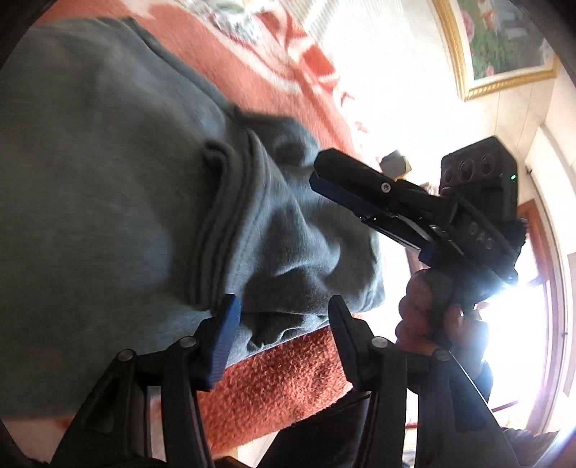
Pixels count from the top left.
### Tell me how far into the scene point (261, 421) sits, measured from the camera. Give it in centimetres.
Estimated at 13.4 centimetres.

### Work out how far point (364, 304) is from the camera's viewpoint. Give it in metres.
It's roughly 0.206 metres from the lens.

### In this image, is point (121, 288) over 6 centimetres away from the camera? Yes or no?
yes

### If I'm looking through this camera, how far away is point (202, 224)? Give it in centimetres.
Approximately 12.2 centimetres.

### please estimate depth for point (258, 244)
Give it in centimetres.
Its depth is about 13.3 centimetres.

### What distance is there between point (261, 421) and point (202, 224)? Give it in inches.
The distance is about 6.2 inches.

